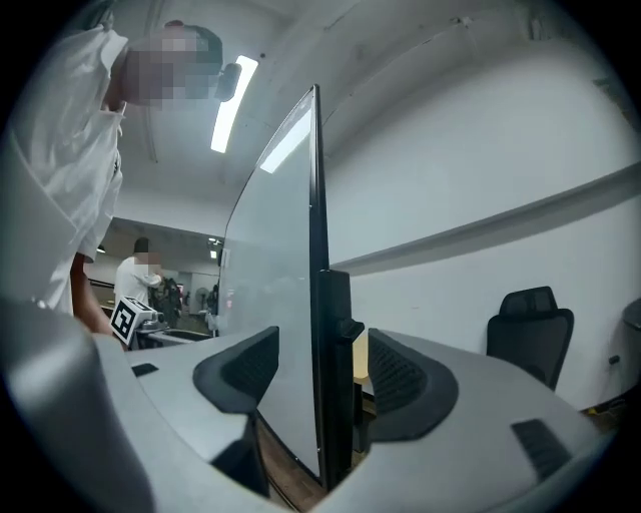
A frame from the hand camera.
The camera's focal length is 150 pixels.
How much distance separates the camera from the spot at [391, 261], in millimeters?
~1321 millimeters
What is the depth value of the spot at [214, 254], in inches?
~196.8 inches
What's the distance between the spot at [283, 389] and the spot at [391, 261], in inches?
~52.3 inches
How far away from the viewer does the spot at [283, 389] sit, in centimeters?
~21.5 centimeters
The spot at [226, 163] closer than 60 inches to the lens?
no
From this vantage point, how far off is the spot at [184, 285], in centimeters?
~433.1 centimeters
